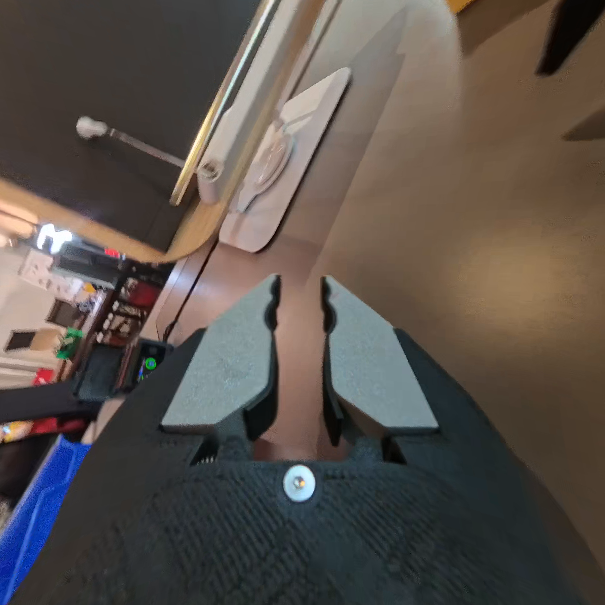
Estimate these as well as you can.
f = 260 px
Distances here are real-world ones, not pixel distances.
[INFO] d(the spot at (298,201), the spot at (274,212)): 35 mm
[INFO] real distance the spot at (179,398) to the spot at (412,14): 350 mm
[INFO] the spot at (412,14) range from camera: 230 mm
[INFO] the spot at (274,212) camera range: 287 mm
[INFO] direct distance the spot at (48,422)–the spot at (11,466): 272 mm
